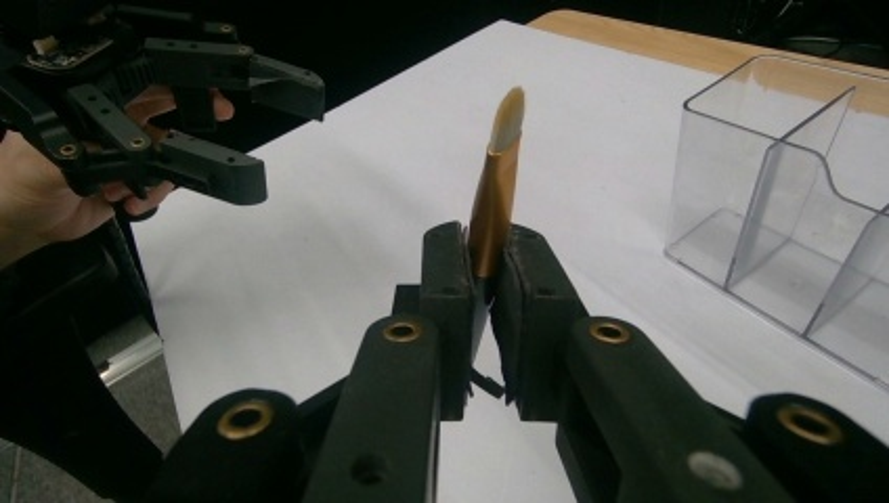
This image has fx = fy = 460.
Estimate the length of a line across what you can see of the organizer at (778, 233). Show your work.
Actual span ≈ 13.0 cm
Opposite edges: (776, 57), (776, 321)
Span in pixels = 321 − 57 = 264 px
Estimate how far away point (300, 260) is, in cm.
35.2
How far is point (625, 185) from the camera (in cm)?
32.9
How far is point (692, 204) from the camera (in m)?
0.24
